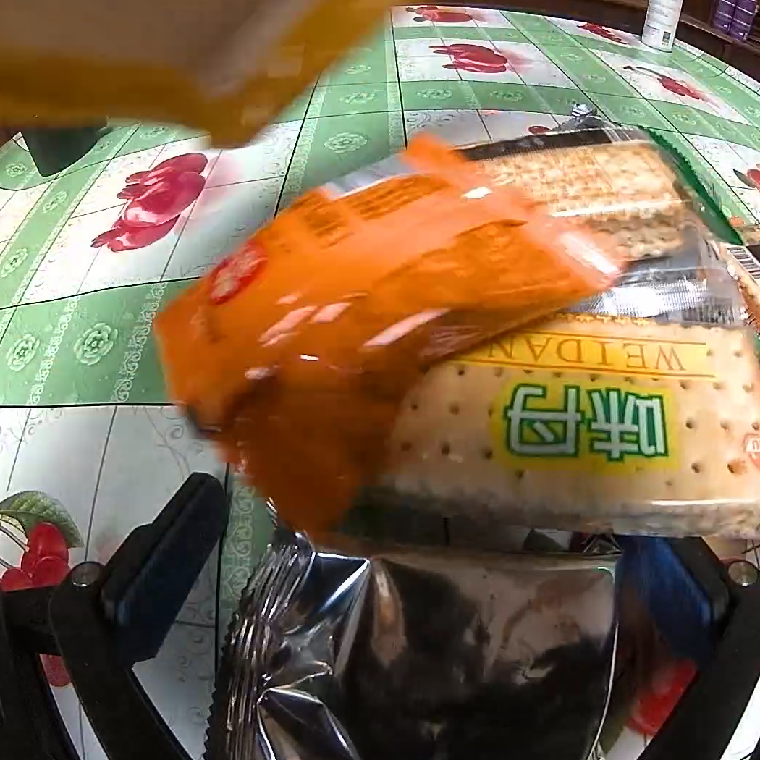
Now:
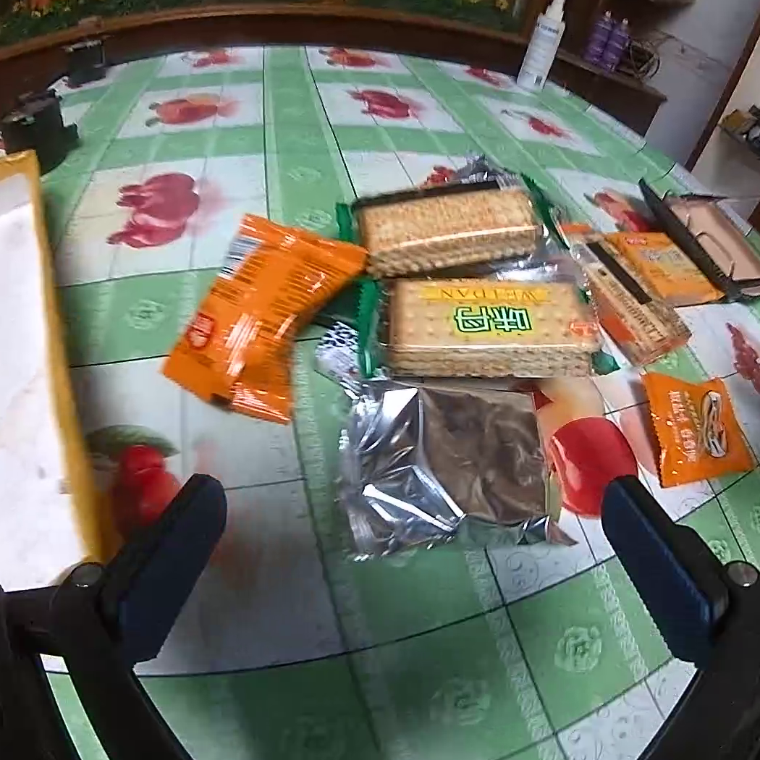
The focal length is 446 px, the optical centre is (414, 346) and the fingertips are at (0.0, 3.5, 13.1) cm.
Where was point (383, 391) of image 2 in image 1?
[311, 553]
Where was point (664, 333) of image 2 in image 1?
out of view
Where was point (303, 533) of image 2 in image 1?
[191, 709]
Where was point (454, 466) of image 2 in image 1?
[403, 715]
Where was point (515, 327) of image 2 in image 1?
[634, 448]
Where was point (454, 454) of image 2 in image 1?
[410, 694]
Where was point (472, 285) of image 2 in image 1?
[557, 329]
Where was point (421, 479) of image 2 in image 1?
[331, 728]
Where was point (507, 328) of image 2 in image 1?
[616, 450]
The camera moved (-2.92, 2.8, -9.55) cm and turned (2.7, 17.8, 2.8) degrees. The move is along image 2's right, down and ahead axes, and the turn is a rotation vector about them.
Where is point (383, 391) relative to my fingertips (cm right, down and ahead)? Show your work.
Same point in image 1: (311, 553)
Lens distortion: significant, but it mostly cancels in the depth
With the camera's turn undone = (311, 553) rotated by (-2.7, -17.8, -2.8) degrees = (156, 618)
Disparity in x = 156 - 383 = -227 px
Pixels from centre = 156 - 414 = -258 px
Depth = (focal length · move right - pixels from centre · move ahead) / disparity = (446 · (-2.92) - (-258) · (-9.55)) / (-227) = (-1302.32 - 2463.9) / (-227) = -3766.22 / (-227) = 16.6 cm
Right of the camera = (x - centre x) · depth / focal length = (383 - 414) · 16.6 / 446 = -1.2 cm
Down from the camera = (y - centre y) · depth / focal length = (391 - 346) · 16.6 / 446 = 1.7 cm
From the fingertips = (right, down, depth) - fingertips = (-1.2, 1.7, 16.6) - (0.0, 3.5, 13.1) = (-1.2, -1.8, 3.5) cm
Between the fingers? no
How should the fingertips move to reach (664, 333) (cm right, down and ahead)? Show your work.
Same point in image 1: out of view, so can't triangulate
Depth by eye ≈ 24.0 cm
Right of the camera ≈ 15.2 cm
Down from the camera ≈ -0.8 cm
From the fingertips = (right, down, depth) - fingertips = (15.2, -0.8, 24.0) - (0.0, 3.5, 13.1) = (15.2, -4.3, 10.9) cm
Between the fingers? no
